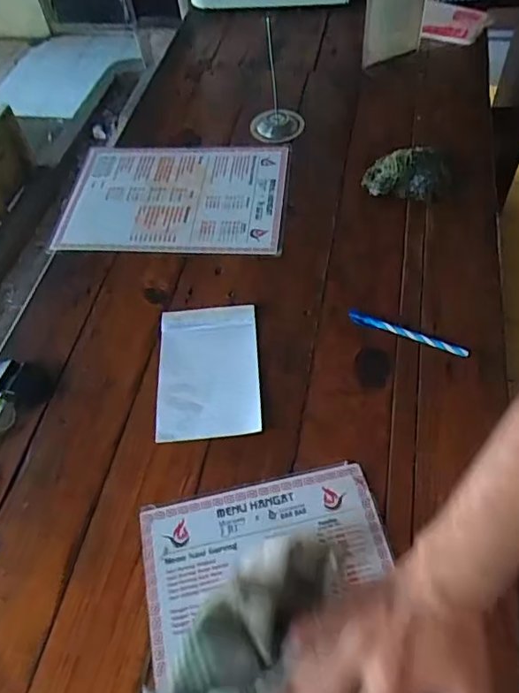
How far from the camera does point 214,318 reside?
0.611 m

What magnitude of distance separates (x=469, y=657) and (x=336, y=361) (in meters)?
0.296

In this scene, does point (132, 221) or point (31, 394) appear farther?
point (132, 221)

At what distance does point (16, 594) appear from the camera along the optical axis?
0.461m

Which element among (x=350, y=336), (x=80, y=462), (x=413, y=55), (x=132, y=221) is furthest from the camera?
(x=413, y=55)

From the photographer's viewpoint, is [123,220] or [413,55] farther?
[413,55]

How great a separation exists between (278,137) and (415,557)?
624 millimetres

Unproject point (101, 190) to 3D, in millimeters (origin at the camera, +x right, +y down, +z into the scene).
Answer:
(-222, -219, 758)

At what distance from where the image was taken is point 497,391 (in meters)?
0.544

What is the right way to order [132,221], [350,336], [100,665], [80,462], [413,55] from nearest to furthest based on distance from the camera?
[100,665], [80,462], [350,336], [132,221], [413,55]

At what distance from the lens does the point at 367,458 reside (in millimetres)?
517

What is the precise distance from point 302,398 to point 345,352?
73 mm

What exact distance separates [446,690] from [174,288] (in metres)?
0.472

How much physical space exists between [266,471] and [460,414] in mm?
197

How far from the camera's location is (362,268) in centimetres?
63.7

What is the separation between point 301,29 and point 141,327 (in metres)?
0.652

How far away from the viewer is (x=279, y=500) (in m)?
0.493

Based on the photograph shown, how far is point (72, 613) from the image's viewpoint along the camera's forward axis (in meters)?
0.453

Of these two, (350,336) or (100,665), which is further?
(350,336)

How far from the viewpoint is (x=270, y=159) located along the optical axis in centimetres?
76.9

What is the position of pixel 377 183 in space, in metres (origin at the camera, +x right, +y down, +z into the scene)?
(0.154, -0.214, 0.708)

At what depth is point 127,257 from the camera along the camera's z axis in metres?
0.679

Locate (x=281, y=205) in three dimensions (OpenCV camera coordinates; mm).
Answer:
(29, -188, 720)
